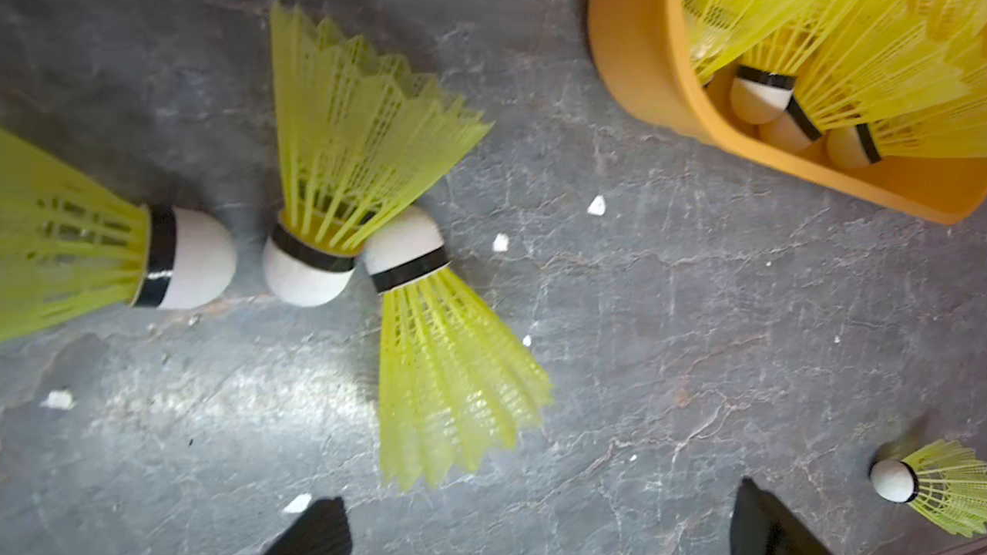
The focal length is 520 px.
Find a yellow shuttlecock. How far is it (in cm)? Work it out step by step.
Location: (941, 482)
Edge pixels: (923, 515), (960, 444)
Span in the image = √((960 - 923)² + (515 - 444)²) = 80 px
True span ≈ 6.0 cm
Depth = focal length · true span / span in the image = 520 · 6.0 / 80 = 39.0 cm
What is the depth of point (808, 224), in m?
0.31
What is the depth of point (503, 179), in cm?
20.7
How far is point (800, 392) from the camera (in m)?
0.34
